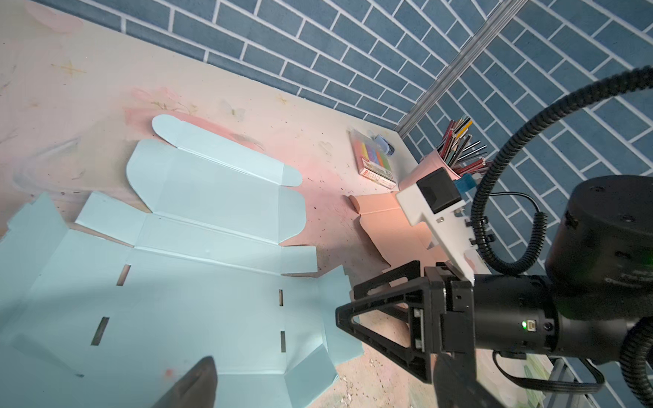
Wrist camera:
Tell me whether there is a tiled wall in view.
Yes, there is.
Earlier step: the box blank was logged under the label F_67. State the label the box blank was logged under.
F_67
Kindly provide the distance between the blue sheet seen at x=193, y=287 and pixel x=583, y=132. Round it. Tell me briefly.
~81 cm
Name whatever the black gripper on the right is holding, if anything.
It doesn't appear to be holding anything.
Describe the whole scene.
A large light blue cardboard sheet with folds and slots lies unfolded on a pale, paint-stained table. A black robot arm with an open-framed gripper reaches in from the right, near a salmon-coloured piece of card, a small colourful pack and a pink container of pencils. Blue tiled walls with white grout meet in a corner behind the table.
Between pixel x=226, y=63 and the blue sheet seen at x=193, y=287, which is further from where the shot was taken? Tell me briefly.
Pixel x=226, y=63.
